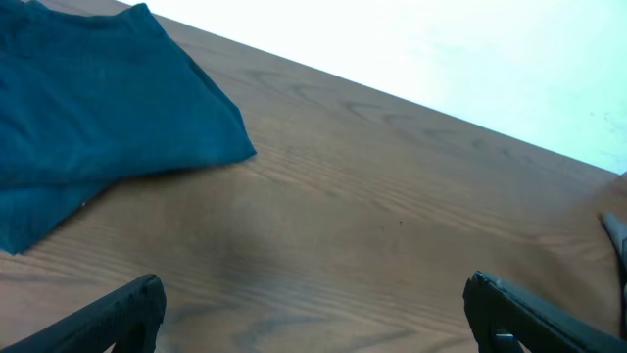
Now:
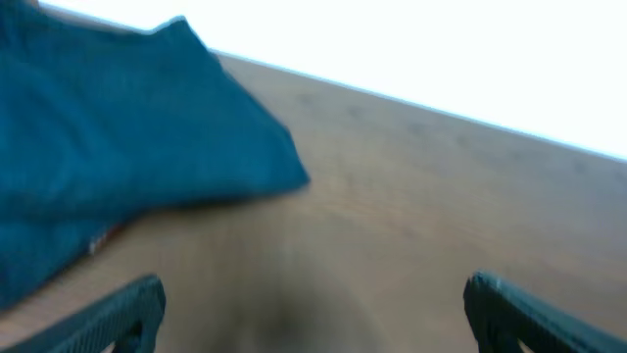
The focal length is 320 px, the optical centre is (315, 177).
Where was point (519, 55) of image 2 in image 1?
[435, 46]
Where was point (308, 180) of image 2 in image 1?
[253, 153]
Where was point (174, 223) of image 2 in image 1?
[146, 185]
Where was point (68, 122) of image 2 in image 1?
[68, 114]
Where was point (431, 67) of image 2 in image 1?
[364, 50]
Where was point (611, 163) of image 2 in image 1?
[499, 137]
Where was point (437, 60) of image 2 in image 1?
[369, 44]
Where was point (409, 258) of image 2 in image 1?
[328, 211]
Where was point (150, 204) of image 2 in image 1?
[132, 174]
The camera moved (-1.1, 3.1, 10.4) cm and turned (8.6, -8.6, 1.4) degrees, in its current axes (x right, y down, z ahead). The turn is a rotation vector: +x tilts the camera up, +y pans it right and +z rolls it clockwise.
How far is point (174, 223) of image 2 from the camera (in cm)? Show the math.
In image 1: (146, 185)
Lens distortion: small
Without the rotation = (146, 185) rotated by (-8.6, 8.6, -1.4) degrees = (202, 235)
Parallax in x = 202 - 174 = 28 px
Pixels from centre = 202 - 315 = -113 px
Depth = (focal length * move right - pixels from centre * move ahead) / parallax = (320 * (-1.1) - (-113) * 10.4) / 28 = (-352 - (-1175.2)) / 28 = 823.2 / 28 = 29.4 cm
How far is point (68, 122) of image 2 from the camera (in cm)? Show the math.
In image 1: (68, 114)
Lens distortion: small
Without the rotation = (68, 114) rotated by (-8.6, 8.6, -1.4) degrees = (139, 171)
Parallax in x = 139 - 68 = 71 px
Pixels from centre = 139 - 315 = -176 px
Depth = (focal length * move right - pixels from centre * move ahead) / parallax = (320 * (-1.1) - (-176) * 10.4) / 71 = (-352 - (-1830.4)) / 71 = 1478.4 / 71 = 20.8 cm
